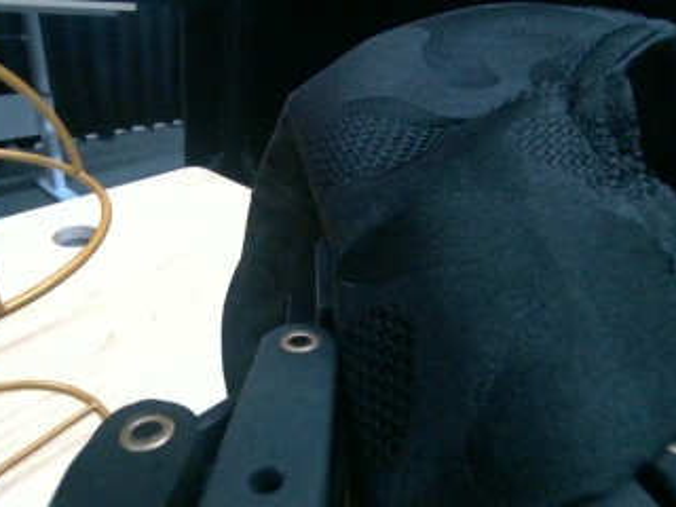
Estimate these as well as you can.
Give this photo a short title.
Dark Cloth Beside the Gripper

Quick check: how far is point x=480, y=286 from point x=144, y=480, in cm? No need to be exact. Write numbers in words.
five centimetres

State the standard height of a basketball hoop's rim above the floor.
A standard basketball rim is 10 feet, or about 3.05 metres, above the floor.

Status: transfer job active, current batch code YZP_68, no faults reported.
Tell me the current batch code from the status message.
The current batch code is YZP_68.

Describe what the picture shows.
A dark patterned fabric item fills much of the view next to black gripper parts, with a pale wooden tabletop and golden wire loops to the left.

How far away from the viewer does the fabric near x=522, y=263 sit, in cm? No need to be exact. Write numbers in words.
six centimetres

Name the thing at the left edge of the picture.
It is a golden, curved wire object, like part of a wire rack or basket.

